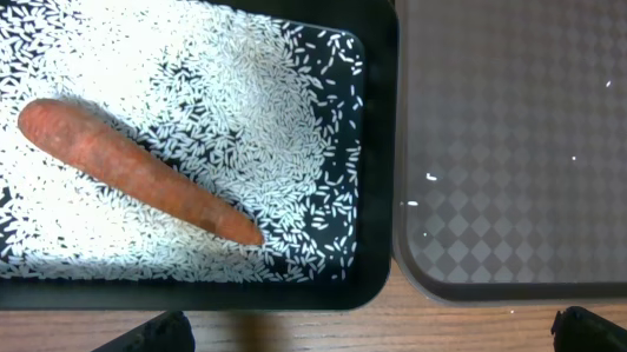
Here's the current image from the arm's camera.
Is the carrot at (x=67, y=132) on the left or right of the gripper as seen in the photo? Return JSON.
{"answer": "left"}

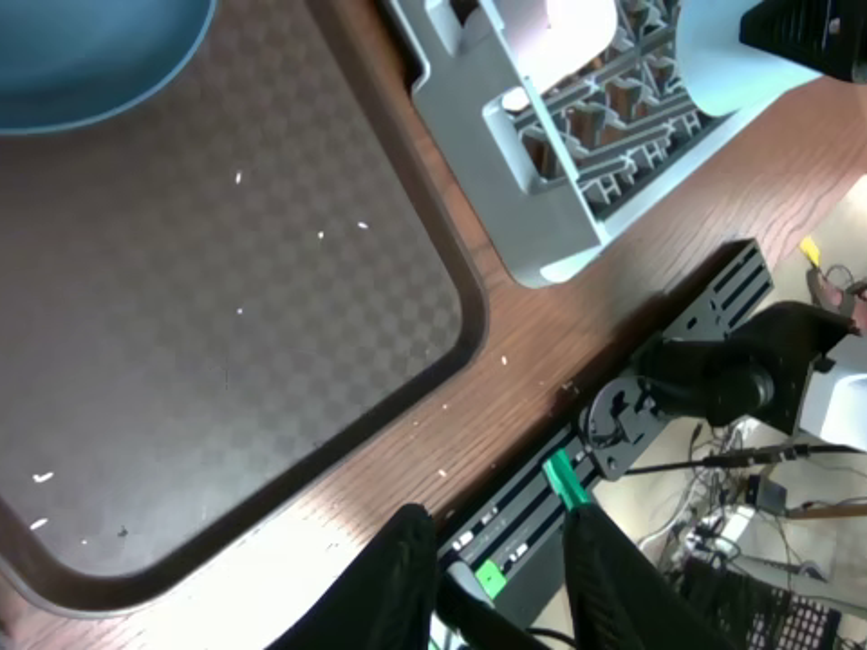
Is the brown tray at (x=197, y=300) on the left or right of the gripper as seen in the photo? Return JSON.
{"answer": "left"}

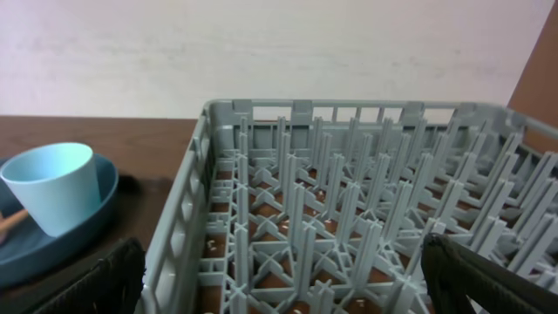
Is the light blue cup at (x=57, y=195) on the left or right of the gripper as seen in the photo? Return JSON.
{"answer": "left"}

